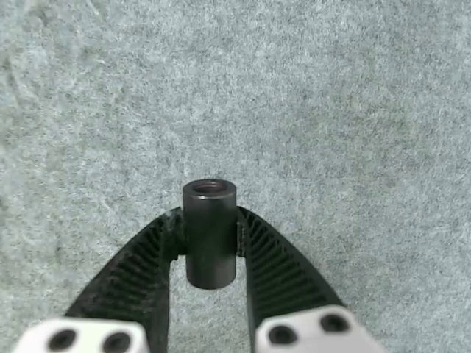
Q: 0.04m: is the black sleeve seen at (209,234) wider than that? Answer yes or no.
A: no
Q: Give the depth of the black sleeve seen at (209,234) relative to the camera.
A: about 0.125m
Q: What is the longest dimension of the black sleeve seen at (209,234)?
A: about 0.044m
